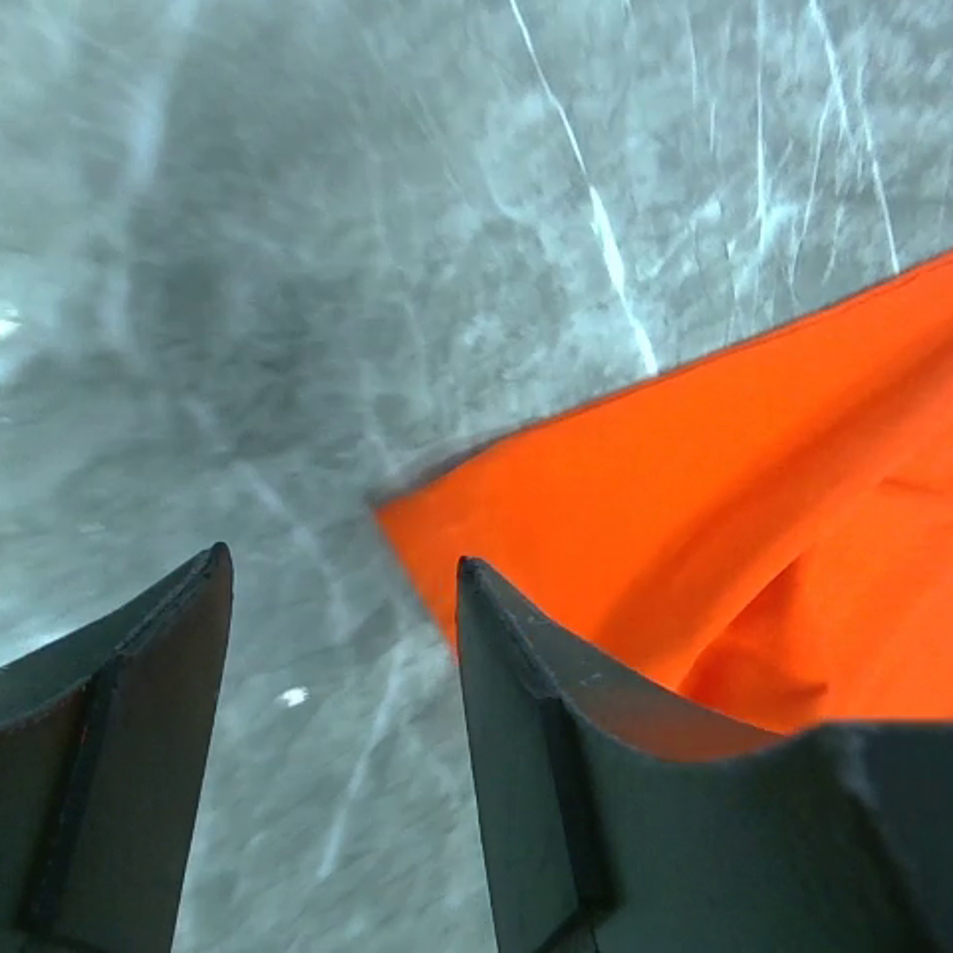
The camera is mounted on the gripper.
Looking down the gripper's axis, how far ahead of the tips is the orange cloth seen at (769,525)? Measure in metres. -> 0.08 metres.
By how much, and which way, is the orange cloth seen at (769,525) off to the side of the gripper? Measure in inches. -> Right 5 inches.
